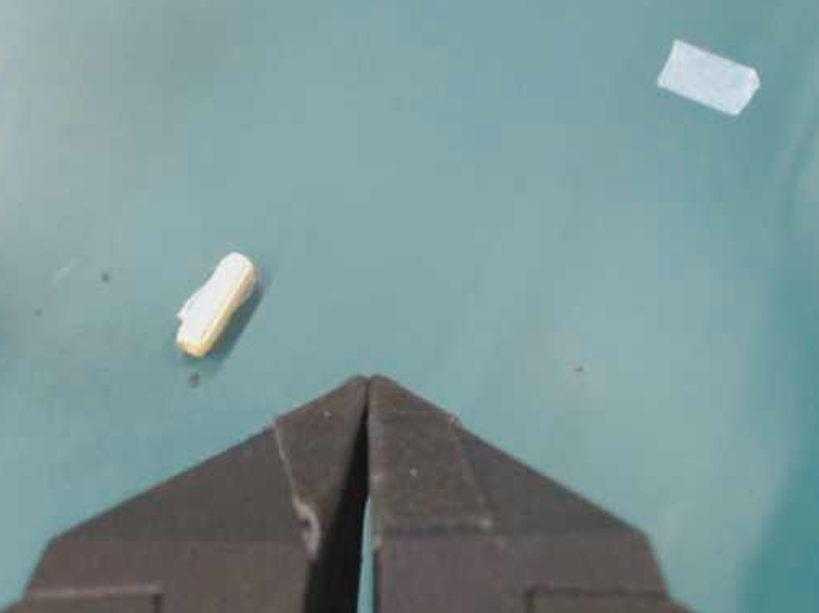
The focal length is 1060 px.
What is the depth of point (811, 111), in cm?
28.8
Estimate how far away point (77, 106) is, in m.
0.24
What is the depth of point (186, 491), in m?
0.10
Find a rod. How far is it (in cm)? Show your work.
Location: (216, 304)
Endpoints: (179, 350), (252, 262)
Span in the image = sqrt((252 - 179)^2 + (350 - 262)^2) = 114 px
Physical span: about 2.5 cm
Distance = focal length * physical span / span in the image = 1060 * 2.5 / 114 = 23.2 cm
